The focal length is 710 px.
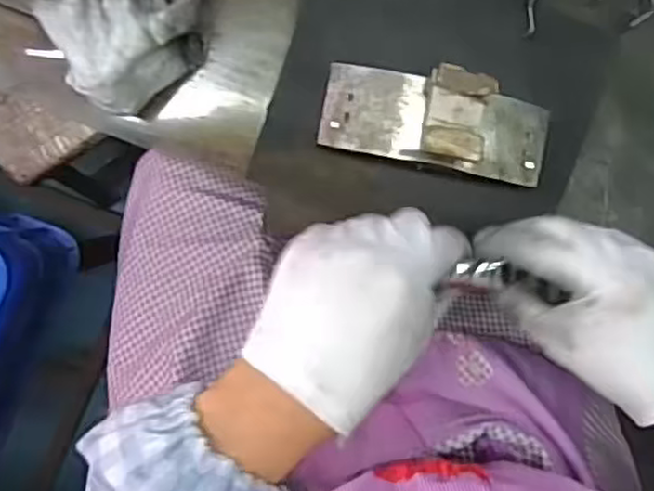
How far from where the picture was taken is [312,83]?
18.15 inches

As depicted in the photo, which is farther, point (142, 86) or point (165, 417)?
point (142, 86)

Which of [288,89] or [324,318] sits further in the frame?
[288,89]

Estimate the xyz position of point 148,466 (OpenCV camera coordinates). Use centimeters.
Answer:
(-7.2, 9.0, 30.9)

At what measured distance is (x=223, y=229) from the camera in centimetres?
56.2

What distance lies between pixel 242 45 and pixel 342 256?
20.7 cm

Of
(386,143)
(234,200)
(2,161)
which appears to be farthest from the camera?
(2,161)

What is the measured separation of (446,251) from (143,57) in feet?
0.691

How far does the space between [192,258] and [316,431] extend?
25.9 centimetres

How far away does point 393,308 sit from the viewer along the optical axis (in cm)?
31.3

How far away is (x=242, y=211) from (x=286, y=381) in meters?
0.271

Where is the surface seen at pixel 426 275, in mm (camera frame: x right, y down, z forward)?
(47, 14, 332)

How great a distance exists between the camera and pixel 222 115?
462 mm

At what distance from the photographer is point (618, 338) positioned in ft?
1.128

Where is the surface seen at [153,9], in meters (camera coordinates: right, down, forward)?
(-0.097, -0.134, 0.406)

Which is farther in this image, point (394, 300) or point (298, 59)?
point (298, 59)

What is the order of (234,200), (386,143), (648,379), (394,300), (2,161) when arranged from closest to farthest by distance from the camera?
(394,300), (648,379), (386,143), (234,200), (2,161)

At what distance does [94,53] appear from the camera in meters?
0.407

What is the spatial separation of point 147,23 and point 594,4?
29.2cm

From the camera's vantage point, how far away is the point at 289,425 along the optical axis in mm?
331

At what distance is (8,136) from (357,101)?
590mm

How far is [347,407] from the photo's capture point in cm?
32.4

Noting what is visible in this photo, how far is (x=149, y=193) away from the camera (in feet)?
1.940
